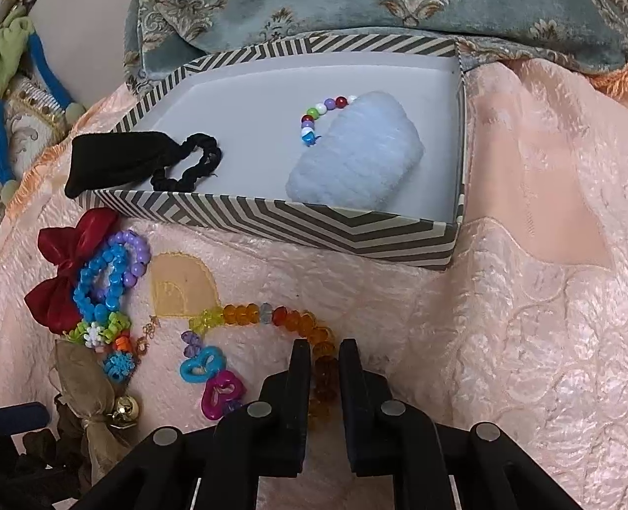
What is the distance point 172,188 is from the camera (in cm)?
20.5

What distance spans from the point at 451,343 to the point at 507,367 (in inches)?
1.14

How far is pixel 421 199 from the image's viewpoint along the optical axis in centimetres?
16.0

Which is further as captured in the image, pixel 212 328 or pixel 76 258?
pixel 76 258

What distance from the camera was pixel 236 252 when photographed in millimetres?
168

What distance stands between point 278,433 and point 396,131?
0.425 feet

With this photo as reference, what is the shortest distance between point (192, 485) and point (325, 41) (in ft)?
1.123

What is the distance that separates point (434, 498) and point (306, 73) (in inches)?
13.15

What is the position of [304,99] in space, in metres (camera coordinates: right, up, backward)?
(-0.009, 0.137, -0.245)

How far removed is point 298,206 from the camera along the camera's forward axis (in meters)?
0.128

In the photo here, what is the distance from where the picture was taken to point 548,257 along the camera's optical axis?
12.0 centimetres

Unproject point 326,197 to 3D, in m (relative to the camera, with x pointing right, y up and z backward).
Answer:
(0.005, 0.026, -0.133)

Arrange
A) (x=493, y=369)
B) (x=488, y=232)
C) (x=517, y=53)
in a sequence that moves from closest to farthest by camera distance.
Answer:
(x=493, y=369)
(x=488, y=232)
(x=517, y=53)

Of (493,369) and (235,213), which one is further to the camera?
(235,213)

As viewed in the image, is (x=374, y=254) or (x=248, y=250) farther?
(x=248, y=250)

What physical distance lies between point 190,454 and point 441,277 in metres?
0.119

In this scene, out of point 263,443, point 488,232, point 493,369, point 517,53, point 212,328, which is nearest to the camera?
point 263,443

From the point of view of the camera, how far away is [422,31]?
272 millimetres

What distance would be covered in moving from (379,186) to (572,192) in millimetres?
138

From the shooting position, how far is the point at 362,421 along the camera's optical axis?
0.072m

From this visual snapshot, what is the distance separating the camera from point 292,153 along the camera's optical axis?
0.205m

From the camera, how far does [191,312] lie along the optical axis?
0.151 m

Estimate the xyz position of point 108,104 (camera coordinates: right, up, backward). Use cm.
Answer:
(-38.9, 29.1, -43.2)
